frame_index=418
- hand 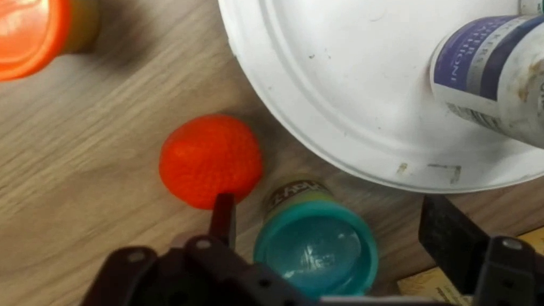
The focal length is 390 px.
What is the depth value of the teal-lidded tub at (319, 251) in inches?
6.3 in

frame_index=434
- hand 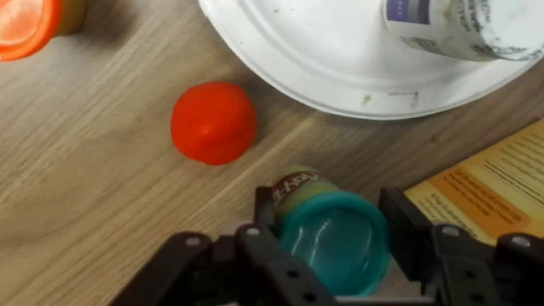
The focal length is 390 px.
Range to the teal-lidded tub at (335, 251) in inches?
6.1 in

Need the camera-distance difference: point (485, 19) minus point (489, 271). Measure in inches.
1.4 in

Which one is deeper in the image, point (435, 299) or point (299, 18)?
point (299, 18)

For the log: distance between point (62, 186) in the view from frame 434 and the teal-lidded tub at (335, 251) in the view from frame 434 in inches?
6.8 in

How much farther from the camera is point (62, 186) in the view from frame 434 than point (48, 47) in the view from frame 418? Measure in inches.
4.2 in

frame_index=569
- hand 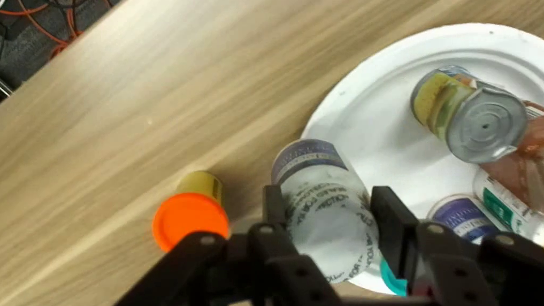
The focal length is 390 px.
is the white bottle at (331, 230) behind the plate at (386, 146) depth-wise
no

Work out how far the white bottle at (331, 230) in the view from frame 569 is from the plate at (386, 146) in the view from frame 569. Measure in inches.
6.2 in

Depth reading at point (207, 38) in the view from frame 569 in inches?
10.5 in

